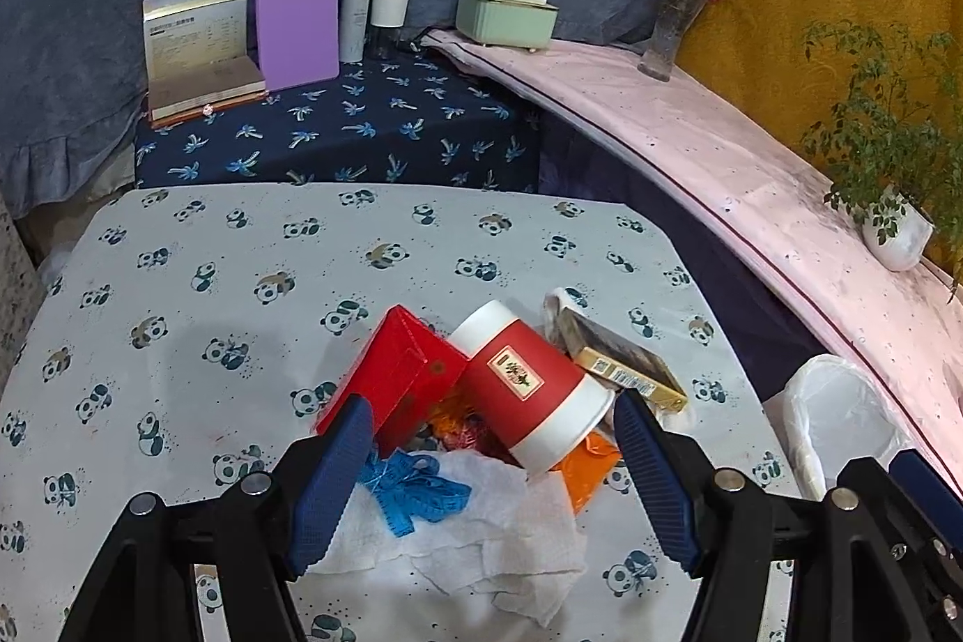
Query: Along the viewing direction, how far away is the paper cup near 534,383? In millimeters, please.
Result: 211
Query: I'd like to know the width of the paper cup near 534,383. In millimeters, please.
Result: 53
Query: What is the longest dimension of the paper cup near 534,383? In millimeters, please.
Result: 86
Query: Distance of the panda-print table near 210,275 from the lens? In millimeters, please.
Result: 310
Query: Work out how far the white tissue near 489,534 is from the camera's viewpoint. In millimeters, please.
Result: 203
